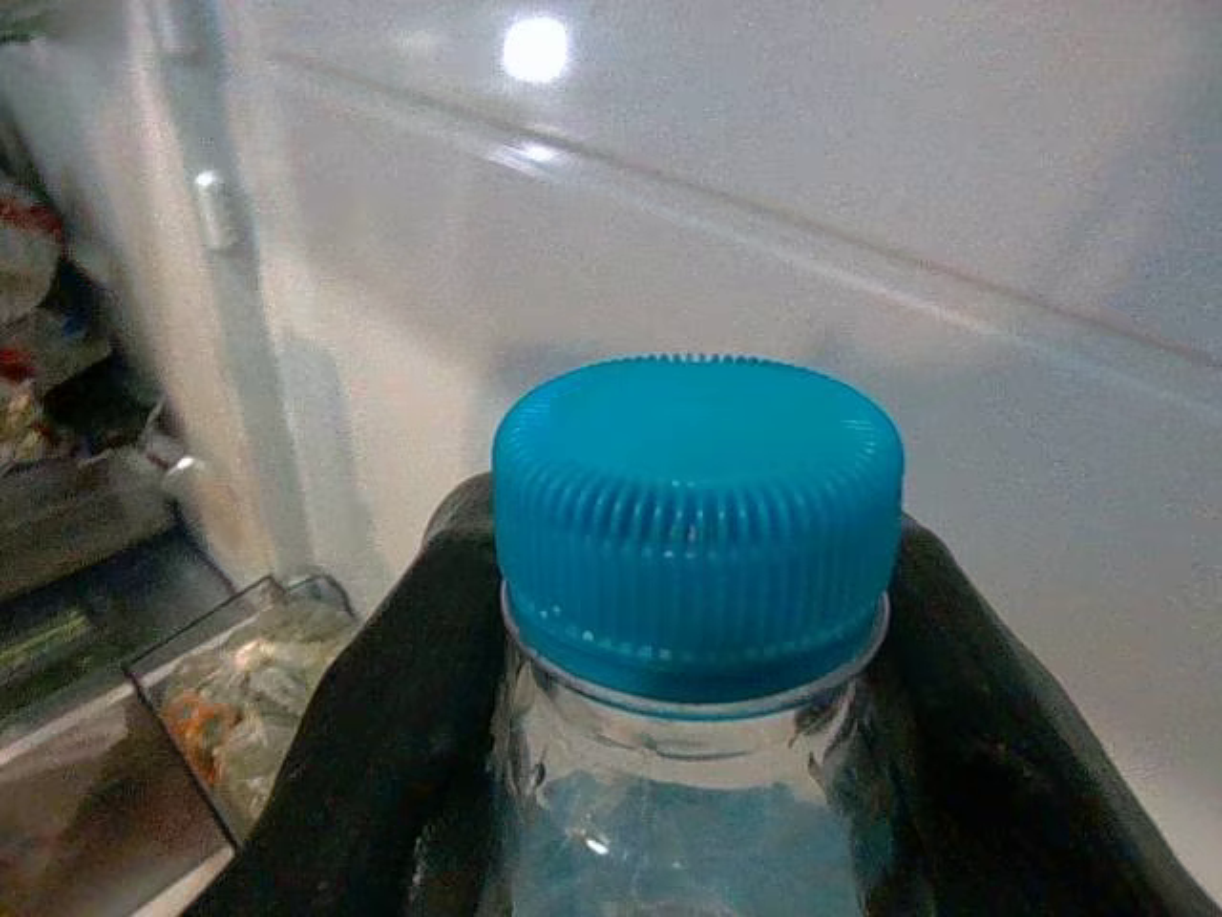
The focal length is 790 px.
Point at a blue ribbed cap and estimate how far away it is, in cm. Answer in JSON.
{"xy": [697, 507], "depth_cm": 5.6}
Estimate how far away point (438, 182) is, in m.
0.23
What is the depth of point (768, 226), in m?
0.16
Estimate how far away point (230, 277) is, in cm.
36.3
